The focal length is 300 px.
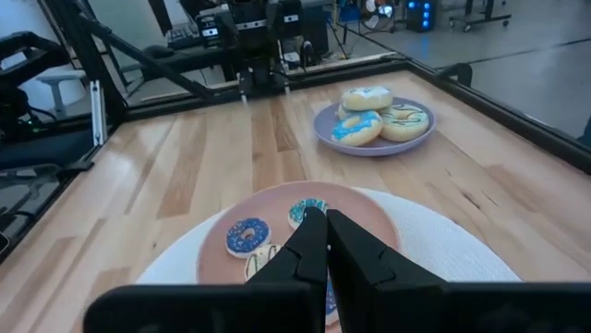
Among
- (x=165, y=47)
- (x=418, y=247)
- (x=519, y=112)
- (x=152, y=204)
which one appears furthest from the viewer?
(x=165, y=47)

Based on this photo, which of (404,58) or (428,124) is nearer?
(428,124)

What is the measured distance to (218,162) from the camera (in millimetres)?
499

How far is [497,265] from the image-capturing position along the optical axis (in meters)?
0.267

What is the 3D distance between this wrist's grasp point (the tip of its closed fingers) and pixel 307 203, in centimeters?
23.8

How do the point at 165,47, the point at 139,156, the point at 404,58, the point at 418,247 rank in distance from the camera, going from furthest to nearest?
the point at 165,47 > the point at 404,58 > the point at 139,156 > the point at 418,247

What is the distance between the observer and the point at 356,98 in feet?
1.507

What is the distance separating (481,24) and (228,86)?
4.215 meters

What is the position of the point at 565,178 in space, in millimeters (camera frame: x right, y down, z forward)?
(323, 9, 351)

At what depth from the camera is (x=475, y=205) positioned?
335 mm

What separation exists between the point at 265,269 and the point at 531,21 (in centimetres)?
470.8

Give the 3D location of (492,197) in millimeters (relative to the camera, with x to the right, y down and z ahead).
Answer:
(230, 32, 343)

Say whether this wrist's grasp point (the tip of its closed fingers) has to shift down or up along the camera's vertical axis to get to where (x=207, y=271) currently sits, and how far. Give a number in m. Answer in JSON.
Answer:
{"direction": "down", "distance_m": 0.079}

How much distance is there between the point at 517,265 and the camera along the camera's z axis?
267 mm

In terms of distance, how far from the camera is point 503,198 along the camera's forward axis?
1.111 feet

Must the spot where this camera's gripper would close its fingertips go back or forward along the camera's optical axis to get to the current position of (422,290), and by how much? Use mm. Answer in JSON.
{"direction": "back", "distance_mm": 69}

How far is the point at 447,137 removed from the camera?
1.511 ft

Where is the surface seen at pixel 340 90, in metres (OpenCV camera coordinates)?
(0.109, -0.185, 0.693)

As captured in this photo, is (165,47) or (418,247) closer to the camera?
(418,247)

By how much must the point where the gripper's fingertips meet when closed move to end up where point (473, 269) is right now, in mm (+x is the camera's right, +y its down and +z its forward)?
(152, 71, 159)

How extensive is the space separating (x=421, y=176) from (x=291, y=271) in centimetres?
37.2

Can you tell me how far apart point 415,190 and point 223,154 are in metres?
0.315

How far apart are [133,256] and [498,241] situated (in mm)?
392

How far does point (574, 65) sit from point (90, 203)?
3.550m

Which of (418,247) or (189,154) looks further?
(189,154)

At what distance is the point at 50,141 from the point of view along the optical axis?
2.250 feet

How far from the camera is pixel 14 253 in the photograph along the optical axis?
378mm
